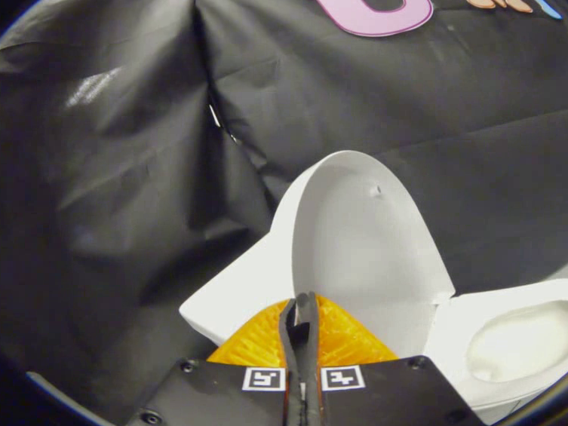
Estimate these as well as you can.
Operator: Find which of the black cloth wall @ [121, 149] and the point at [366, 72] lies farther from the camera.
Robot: The point at [366, 72].
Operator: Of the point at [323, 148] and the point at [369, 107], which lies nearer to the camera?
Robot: The point at [369, 107].
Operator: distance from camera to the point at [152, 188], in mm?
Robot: 380 mm.
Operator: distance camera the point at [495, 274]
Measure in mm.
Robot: 544 mm.
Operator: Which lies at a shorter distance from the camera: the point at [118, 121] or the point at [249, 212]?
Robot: The point at [118, 121].
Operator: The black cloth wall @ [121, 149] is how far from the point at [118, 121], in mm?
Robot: 75 mm.
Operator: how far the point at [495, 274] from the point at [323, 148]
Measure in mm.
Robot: 702 mm.
